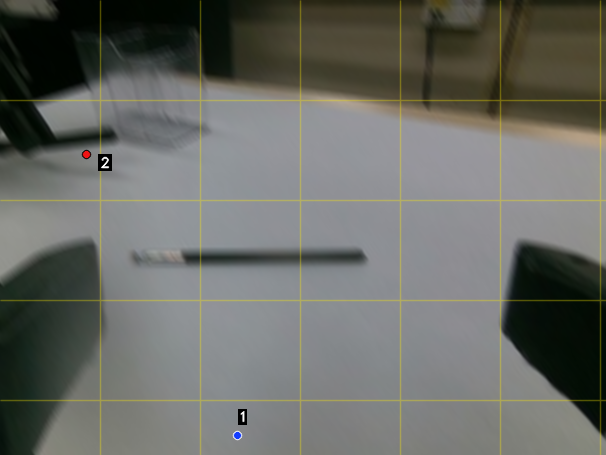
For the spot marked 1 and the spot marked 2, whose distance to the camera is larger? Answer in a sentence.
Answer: The spot marked 2, it's more distant.
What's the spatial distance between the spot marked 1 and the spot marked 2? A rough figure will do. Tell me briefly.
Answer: roughly 0.34 m
